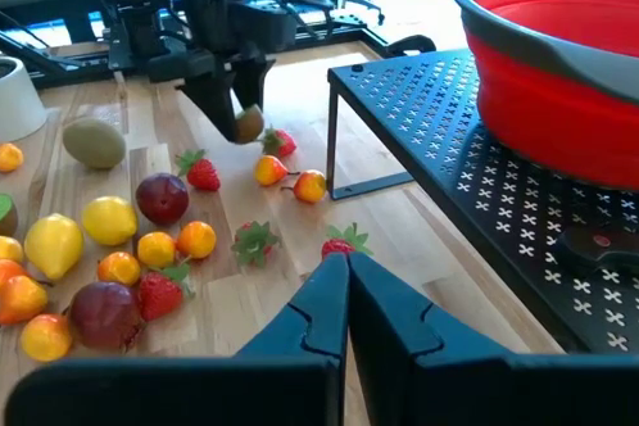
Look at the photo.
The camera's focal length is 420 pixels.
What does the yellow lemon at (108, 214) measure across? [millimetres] I'd say 45 mm.
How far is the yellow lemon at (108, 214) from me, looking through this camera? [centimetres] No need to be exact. Its depth is about 36 cm.
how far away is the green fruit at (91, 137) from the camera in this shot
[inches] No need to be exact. 18 in or so.
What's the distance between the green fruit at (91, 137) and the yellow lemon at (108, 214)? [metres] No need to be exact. Close to 0.13 m.
